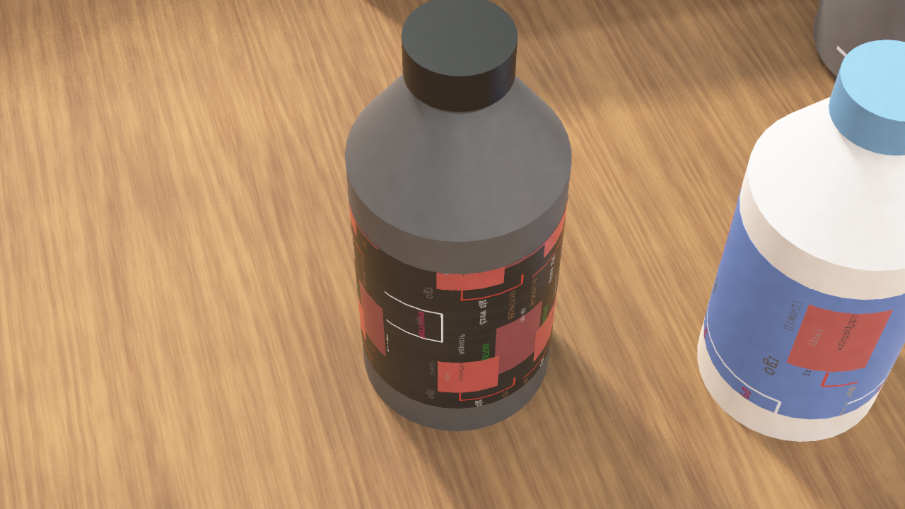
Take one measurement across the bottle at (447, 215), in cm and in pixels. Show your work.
Actual span ≈ 6.2 cm
Opposite edges: (350, 215), (565, 215)
Span in pixels = 565 - 350 = 215 px
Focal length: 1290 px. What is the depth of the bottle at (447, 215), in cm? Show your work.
Depth = focal length × actual span / span in pixels = 1290 × 6.2 / 215 = 37.2 cm
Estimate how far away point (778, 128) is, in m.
0.377
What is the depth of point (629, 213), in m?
0.490
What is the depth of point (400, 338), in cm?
39.8
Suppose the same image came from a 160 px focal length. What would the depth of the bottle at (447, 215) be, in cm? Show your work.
Depth = focal length × actual span / span in pixels = 160 × 6.2 / 215 = 4.6 cm
